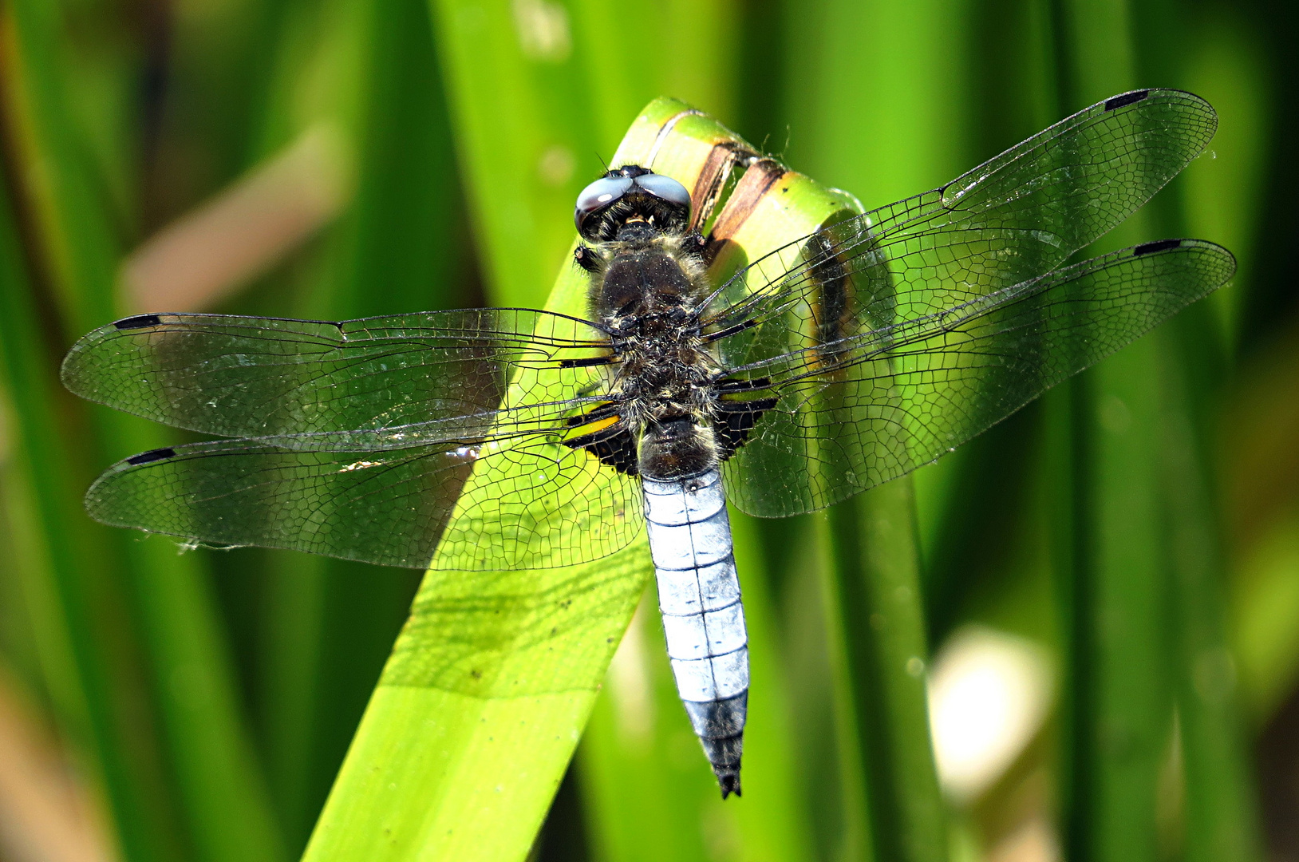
1. What's your best estimate of how long the dragonfly is, in centimeters? No need to be exact.
8
2. What's the distance to the dragonfly from the camera position, in centimeters? No need to be exact.
8
